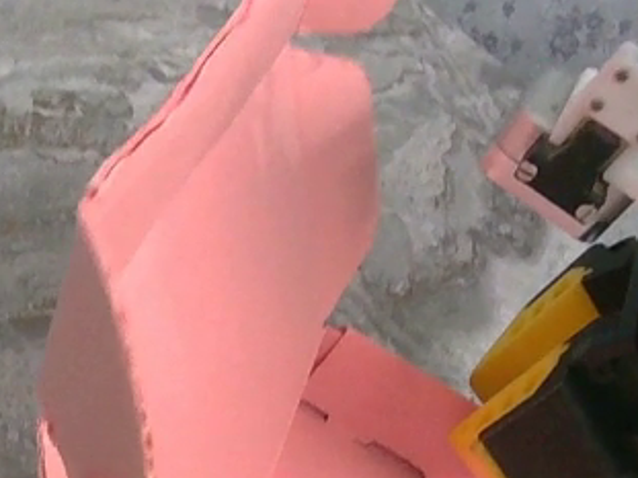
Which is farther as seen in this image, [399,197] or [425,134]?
[425,134]

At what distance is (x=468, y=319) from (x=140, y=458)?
0.32 m

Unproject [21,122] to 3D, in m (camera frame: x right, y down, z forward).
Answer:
(-0.125, -0.049, 0.334)

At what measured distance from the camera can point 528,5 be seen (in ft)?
2.30

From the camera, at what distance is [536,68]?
2.303ft

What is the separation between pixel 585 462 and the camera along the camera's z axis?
235 mm

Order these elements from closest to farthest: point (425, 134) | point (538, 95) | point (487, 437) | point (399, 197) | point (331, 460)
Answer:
point (538, 95) → point (487, 437) → point (331, 460) → point (399, 197) → point (425, 134)

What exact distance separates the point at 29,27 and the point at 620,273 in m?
0.28

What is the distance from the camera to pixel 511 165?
0.22 m

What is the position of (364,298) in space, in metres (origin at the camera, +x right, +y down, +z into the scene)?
(0.020, 0.028, 0.373)

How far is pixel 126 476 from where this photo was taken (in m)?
0.10

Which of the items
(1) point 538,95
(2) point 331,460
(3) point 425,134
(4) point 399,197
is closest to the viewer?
(1) point 538,95

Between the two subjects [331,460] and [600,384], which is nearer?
[600,384]

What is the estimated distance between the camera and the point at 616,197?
21.8 cm

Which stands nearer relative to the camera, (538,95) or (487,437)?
(538,95)

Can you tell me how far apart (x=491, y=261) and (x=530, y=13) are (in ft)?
1.07

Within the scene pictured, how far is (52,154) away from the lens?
1.085 feet

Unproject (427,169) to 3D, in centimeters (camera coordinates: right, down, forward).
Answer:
(6.3, -4.0, 48.8)

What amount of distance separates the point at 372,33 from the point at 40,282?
1.183ft

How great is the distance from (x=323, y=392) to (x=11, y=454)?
0.12 m

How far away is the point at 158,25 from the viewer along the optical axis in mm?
443

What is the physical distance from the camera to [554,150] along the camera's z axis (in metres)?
0.22

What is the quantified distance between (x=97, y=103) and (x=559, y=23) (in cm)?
45.3
